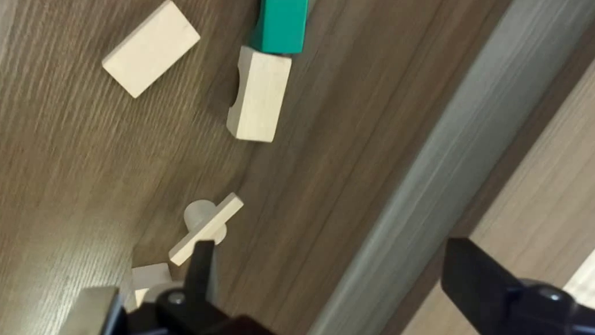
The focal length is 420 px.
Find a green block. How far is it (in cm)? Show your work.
Pixel: (279, 34)
Edges: (257, 22), (304, 27)
Size in the image = sqrt((304 - 257)^2 + (27 - 22)^2) = 47 px
Actual size ≈ 3.2 cm
Depth = focal length * actual size / size in the image = 420 * 3.2 / 47 = 28.6 cm
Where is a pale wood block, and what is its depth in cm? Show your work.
Pixel: (230, 206)
Edges: (171, 261), (238, 198)
Size in the image = sqrt((238 - 171)^2 + (261 - 198)^2) = 92 px
Actual size ≈ 7.3 cm
Depth = focal length * actual size / size in the image = 420 * 7.3 / 92 = 33.3 cm
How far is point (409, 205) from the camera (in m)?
0.424
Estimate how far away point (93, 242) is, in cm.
33.4
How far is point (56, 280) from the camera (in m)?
0.339
